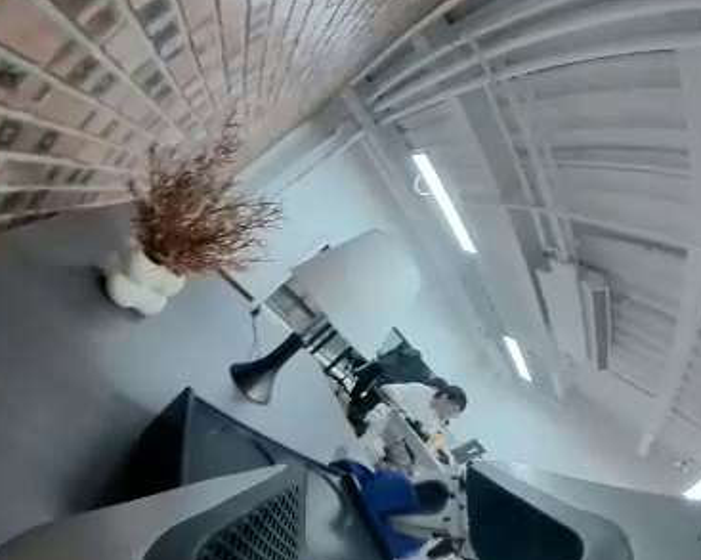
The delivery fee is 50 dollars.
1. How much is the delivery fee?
The delivery fee is 50 dollars.
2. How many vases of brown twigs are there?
Just one.
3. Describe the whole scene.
The tilted view shows a bright indoor room with a brick-patterned wall on one side and a white ceiling with beams and pipes. A grey surface holds a white rounded vase of reddish-brown twigs, a black flared object and a large dark open container. Farther back, a person in dark clothes leans over a cluttered table, and parts of the gripper show along the bottom edge.
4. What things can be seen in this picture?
There is a white vase with brown twigs, a black flared object, a dark container, something blue, a person, a cluttered table, ceiling lights and a brick-patterned wall.
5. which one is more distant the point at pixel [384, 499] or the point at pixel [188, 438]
point at pixel [384, 499]
